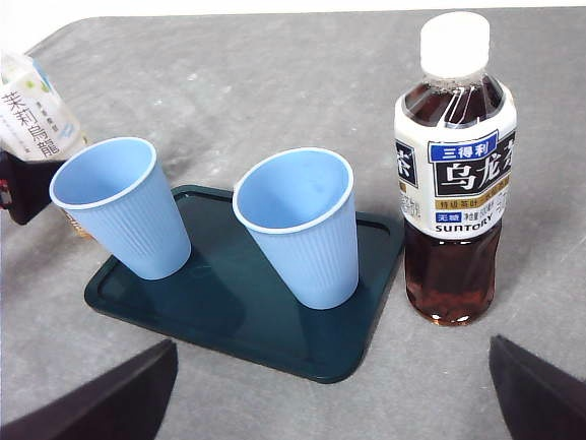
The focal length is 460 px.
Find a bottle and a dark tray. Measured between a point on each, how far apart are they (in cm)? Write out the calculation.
Bottle: at (457, 119), depth: about 21.3 cm
Dark tray: at (226, 304), depth: about 38.1 cm
Gap in the image plane: about 18.2 cm
Depth gap = 38.1 - 21.3 = 16.8 cm
Straight-line distance = sqrt(gap in the image plane^2 + depth gap^2) = sqrt(18.2^2 + 16.8^2) = 24.8 cm
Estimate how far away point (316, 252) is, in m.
0.30
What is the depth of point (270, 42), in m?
0.69
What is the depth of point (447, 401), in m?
0.30
